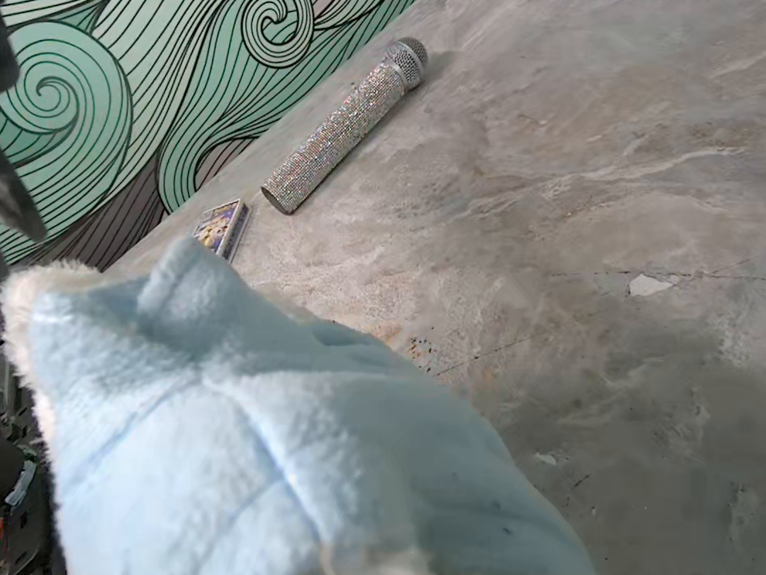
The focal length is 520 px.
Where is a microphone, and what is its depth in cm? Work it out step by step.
Position in the image: (344, 121)
Endpoints: (273, 205), (423, 45)
Size in the image = sqrt((423 - 273)^2 + (205 - 45)^2) = 219 px
Actual size ≈ 22.8 cm
Distance from the camera = focal length * actual size / size in the image = 520 * 22.8 / 219 = 54.1 cm
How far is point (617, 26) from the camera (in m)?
0.474
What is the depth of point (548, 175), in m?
0.395
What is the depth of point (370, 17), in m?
0.787
